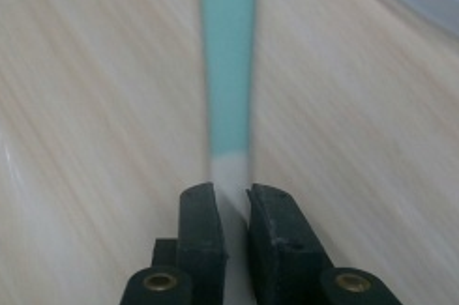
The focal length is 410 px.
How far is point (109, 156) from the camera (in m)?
0.12
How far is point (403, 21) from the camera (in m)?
0.13
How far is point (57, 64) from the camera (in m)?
0.13
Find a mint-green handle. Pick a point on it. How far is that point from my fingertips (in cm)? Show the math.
Where the fingertips would meet: pixel (228, 216), depth ~ 11.2 cm
Mint-green handle: pixel (220, 21), depth ~ 13.2 cm
Forward = object depth - fingertip depth = 13.2 - 11.2 = 2.0 cm
Right of the fingertips ~ -0.1 cm
Down from the fingertips ~ -6.2 cm
Total distance = sqrt(forward**2 + right**2 + down**2) = sqrt(2.0**2 + (-0.1)**2 + (-6.2)**2) = 6.5 cm
